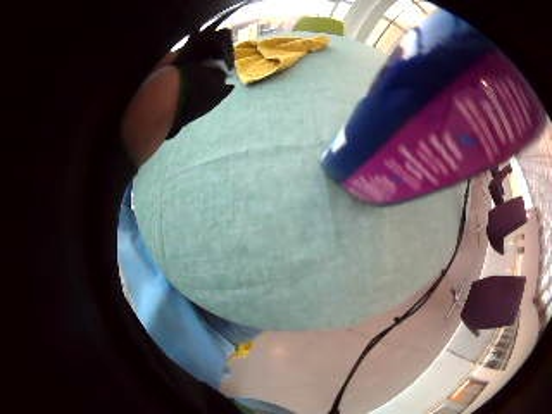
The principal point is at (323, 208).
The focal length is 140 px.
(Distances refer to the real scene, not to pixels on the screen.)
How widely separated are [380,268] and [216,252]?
18.5 centimetres

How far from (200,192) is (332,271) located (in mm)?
183

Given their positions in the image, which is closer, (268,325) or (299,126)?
(268,325)

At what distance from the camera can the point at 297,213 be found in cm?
15.0

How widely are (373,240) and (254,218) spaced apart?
5.18 inches

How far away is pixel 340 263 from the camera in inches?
5.57

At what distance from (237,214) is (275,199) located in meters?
0.047

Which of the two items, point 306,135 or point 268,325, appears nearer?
point 268,325

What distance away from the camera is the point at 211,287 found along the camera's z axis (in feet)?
0.364

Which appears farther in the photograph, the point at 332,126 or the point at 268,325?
the point at 332,126

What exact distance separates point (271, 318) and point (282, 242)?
0.298 ft

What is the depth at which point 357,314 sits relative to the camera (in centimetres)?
12.8

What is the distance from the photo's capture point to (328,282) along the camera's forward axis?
13.7cm

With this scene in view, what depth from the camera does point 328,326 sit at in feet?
0.402

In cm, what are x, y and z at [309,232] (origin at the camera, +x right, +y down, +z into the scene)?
(-1.5, 2.4, 14.7)

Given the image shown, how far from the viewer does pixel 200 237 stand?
0.122 metres

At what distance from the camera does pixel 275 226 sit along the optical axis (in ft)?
0.469

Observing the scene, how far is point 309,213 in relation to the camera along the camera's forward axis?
15.1 cm

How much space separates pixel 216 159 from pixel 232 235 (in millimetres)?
100

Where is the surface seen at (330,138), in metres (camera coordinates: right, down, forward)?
(0.009, -0.092, 0.171)

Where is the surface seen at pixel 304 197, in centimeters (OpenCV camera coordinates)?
(-2.1, -1.2, 15.4)
